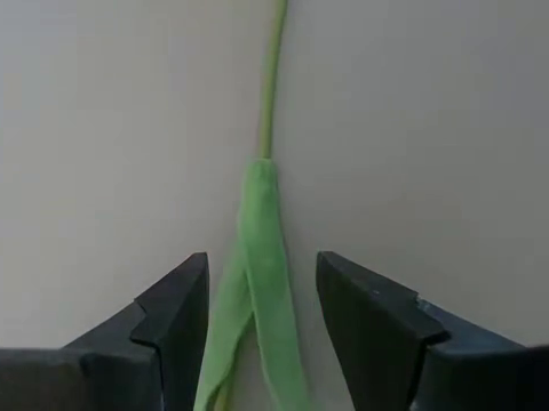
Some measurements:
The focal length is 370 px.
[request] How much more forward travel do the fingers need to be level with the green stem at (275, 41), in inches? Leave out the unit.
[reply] 2.5
